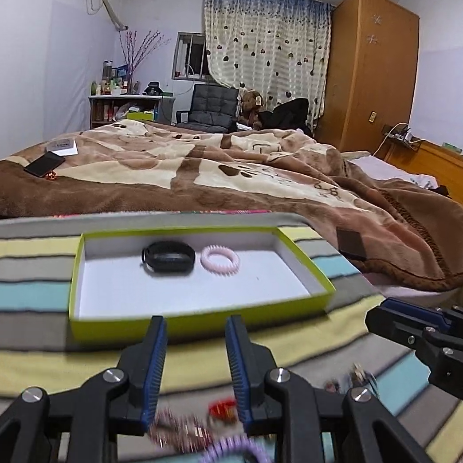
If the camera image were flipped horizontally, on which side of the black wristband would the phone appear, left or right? Right.
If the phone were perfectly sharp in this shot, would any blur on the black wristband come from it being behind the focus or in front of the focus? In front of the focus.
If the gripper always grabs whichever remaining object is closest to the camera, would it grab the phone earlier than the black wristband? No.
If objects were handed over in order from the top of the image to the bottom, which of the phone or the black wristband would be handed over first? The phone.
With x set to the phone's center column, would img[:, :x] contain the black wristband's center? No.
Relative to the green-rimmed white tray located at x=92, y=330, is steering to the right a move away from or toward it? Away from.
